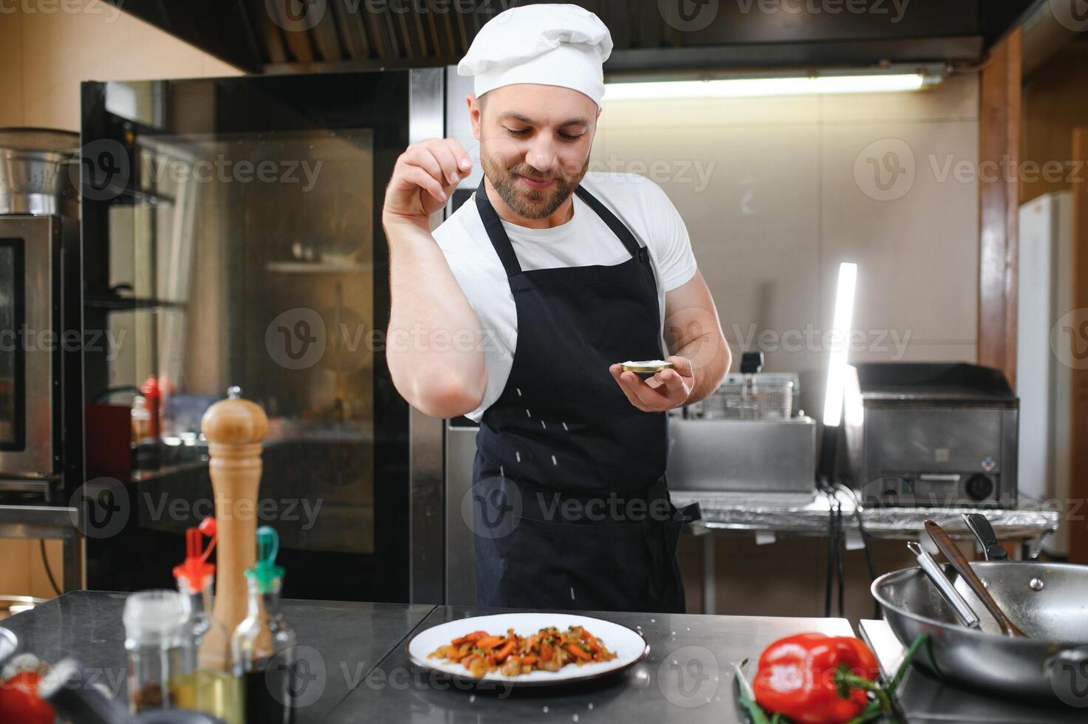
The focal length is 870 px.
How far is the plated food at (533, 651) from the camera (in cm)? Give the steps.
Edges: (428, 656), (607, 648)
True size ≈ 21.3 cm
Apparent size = sqrt((607 - 428)^2 + (656 - 648)^2) = 179 px
Depth = focal length * true size / apparent size = 870 * 21.3 / 179 = 103.5 cm
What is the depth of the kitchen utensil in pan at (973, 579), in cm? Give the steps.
Edges: (926, 520), (1015, 636)
True size ≈ 17.8 cm
Apparent size = sqrt((1015 - 926)^2 + (636 - 520)^2) = 146 px
Depth = focal length * true size / apparent size = 870 * 17.8 / 146 = 106.1 cm
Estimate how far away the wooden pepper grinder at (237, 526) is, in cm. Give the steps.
Edges: (228, 391), (228, 663)
True size ≈ 28.1 cm
Apparent size = 663 - 391 = 272 px
Depth = focal length * true size / apparent size = 870 * 28.1 / 272 = 89.9 cm
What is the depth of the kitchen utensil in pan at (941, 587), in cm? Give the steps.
Edges: (910, 541), (975, 628)
True size ≈ 12.8 cm
Apparent size = sqrt((975 - 910)^2 + (628 - 541)^2) = 109 px
Depth = focal length * true size / apparent size = 870 * 12.8 / 109 = 102.2 cm
